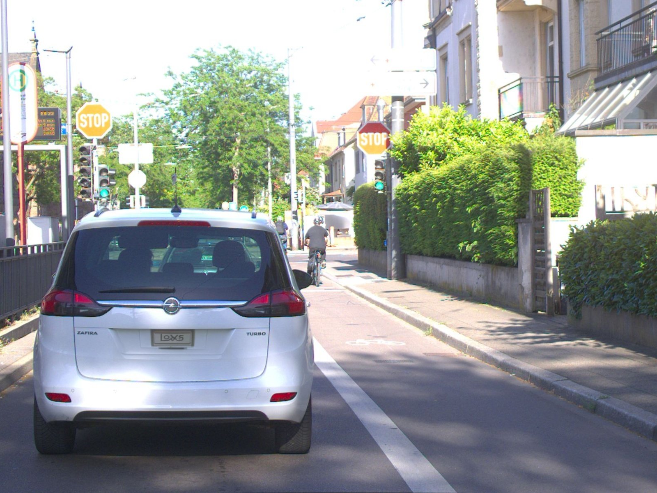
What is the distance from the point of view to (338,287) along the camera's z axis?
3295 cm

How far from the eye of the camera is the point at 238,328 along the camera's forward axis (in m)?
8.44

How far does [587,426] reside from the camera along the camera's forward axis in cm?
1096

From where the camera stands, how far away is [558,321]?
63.3 ft

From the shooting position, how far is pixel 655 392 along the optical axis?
1195 cm

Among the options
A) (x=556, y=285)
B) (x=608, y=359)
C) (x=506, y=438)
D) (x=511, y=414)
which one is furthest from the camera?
(x=556, y=285)

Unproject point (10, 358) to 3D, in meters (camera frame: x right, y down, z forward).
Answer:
(-3.33, 1.16, 14.72)

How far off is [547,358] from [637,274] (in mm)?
1365

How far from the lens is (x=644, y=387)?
1230 centimetres

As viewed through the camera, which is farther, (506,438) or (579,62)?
(579,62)

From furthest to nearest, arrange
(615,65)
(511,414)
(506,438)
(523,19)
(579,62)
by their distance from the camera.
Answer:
1. (523,19)
2. (579,62)
3. (615,65)
4. (511,414)
5. (506,438)

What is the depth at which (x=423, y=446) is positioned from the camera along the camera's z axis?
9826 mm

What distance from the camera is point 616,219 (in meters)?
18.6

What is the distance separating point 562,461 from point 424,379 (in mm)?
5028

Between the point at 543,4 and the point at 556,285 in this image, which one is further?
the point at 543,4

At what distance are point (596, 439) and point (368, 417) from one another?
1.92 meters

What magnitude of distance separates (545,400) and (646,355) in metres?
2.50

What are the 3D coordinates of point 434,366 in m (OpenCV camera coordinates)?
(1.18, 1.33, 15.66)

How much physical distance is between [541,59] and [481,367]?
1098 inches

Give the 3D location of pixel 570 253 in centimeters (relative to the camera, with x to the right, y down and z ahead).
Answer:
(363, 10, 2114)

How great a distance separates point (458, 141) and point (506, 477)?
23655mm

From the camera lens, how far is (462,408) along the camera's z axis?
11933 millimetres

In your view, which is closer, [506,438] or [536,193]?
[506,438]
